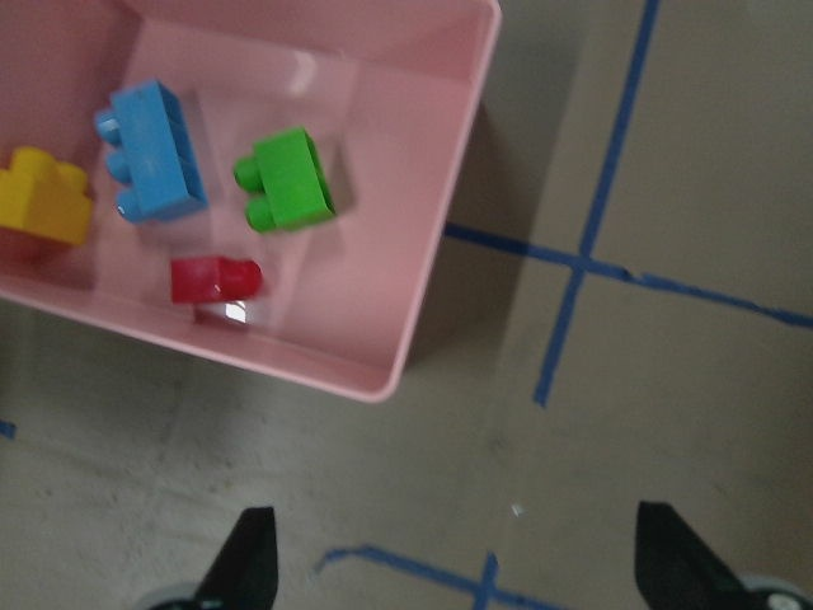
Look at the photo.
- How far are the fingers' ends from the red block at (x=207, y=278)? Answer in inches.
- 11.6 inches.
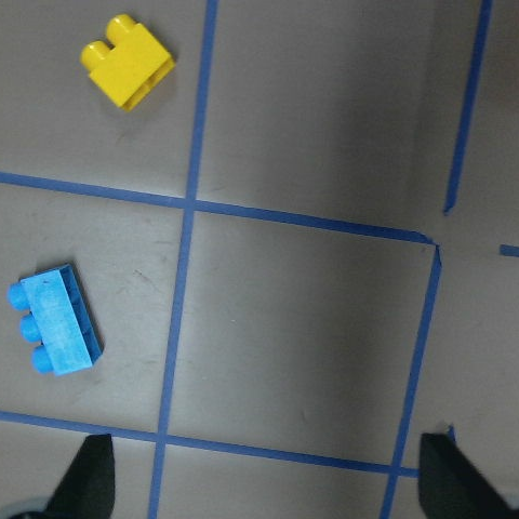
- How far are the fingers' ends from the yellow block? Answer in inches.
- 13.9 inches.
